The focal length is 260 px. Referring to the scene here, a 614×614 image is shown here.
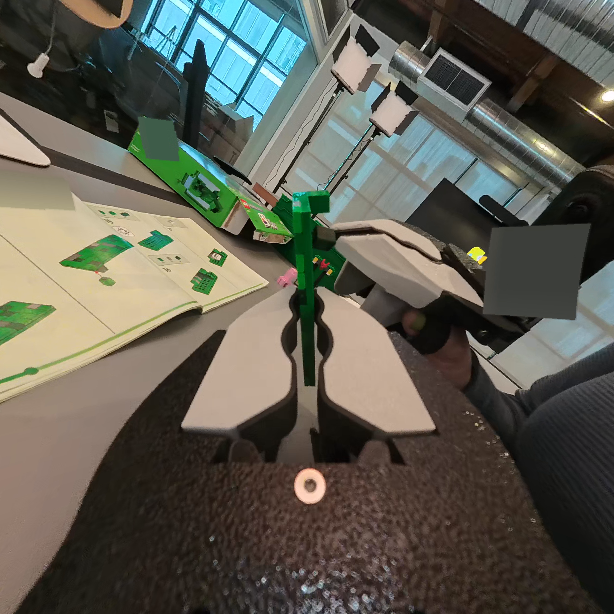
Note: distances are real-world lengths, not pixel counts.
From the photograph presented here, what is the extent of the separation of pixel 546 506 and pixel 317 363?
0.742 ft

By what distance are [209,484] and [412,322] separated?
4.83 inches

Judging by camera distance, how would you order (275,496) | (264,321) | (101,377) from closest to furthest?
(275,496), (264,321), (101,377)

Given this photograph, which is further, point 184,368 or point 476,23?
point 476,23

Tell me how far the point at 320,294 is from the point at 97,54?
3.992m

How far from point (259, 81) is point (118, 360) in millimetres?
5299

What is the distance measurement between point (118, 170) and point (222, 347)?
1.616 ft

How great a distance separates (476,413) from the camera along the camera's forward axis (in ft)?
0.221

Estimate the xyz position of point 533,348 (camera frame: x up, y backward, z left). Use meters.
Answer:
(-0.591, -3.705, -3.254)

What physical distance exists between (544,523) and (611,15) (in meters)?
2.879

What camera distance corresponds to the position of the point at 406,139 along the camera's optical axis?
12.662 feet

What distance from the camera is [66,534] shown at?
98 mm

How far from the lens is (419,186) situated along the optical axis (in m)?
3.926

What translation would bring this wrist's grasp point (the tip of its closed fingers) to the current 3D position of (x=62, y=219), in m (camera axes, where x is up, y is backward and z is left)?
(0.063, -0.067, 0.201)

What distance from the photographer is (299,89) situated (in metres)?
3.780

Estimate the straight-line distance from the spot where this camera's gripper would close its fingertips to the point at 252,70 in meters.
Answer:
5.406

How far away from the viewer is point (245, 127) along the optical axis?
3.814 meters

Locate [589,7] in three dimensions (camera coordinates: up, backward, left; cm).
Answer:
(183.9, -158.2, -173.5)

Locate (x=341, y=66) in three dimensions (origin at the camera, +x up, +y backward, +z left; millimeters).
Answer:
(1543, -1654, -221)

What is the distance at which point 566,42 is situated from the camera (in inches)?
69.82

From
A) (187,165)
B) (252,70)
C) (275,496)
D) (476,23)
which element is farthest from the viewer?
(252,70)

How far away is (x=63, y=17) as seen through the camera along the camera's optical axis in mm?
2123

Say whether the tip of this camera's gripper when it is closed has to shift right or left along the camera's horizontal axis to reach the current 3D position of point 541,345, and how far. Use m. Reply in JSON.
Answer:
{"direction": "right", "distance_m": 3.345}

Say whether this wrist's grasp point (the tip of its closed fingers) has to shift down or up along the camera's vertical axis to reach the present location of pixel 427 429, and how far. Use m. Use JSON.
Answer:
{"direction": "down", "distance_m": 0.039}

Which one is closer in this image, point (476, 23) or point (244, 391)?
point (244, 391)

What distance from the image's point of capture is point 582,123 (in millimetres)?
2743

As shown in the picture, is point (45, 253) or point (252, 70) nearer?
point (45, 253)
